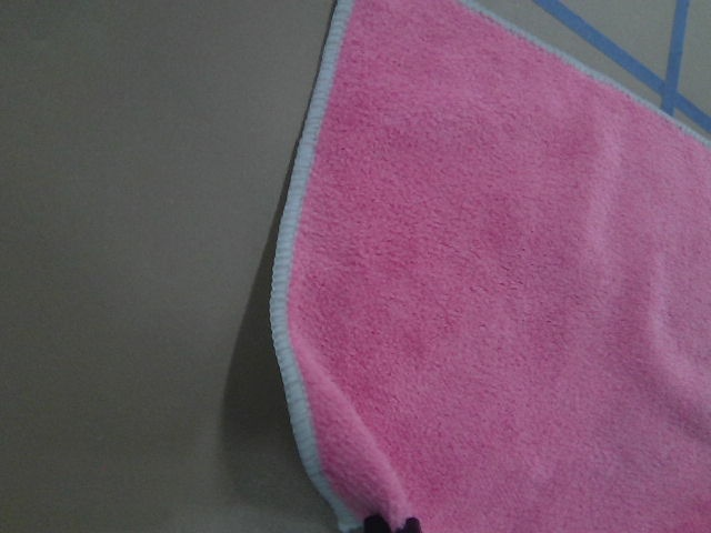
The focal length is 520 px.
> How far into the scene is point (479, 180), counting from the camera?
0.217 metres
> Between point (479, 180) and point (199, 89), how far is it?
0.116 metres
> Give me the depth of point (40, 501).
0.147 metres
> Point (364, 513) is how far from the camera?
0.162 metres
> Distance of point (112, 146) from the lens?
0.166 metres
